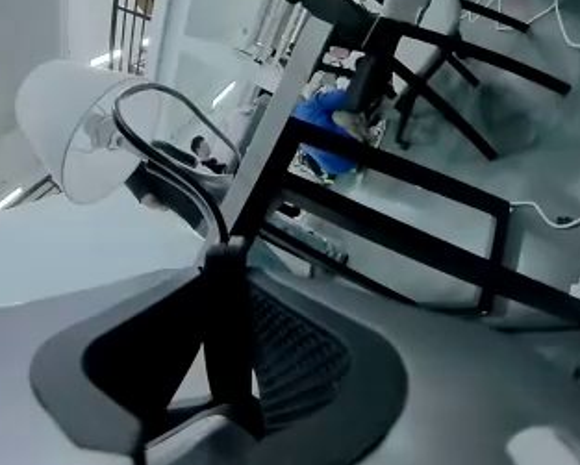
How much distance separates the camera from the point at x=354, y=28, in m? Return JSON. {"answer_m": 1.16}
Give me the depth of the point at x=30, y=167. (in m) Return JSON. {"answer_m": 5.00}
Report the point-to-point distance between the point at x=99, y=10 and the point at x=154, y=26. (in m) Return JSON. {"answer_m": 2.98}
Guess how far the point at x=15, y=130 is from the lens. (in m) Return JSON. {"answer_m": 3.90}
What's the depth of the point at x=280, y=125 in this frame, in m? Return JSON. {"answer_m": 0.17}
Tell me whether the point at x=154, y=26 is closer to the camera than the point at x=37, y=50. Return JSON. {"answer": true}
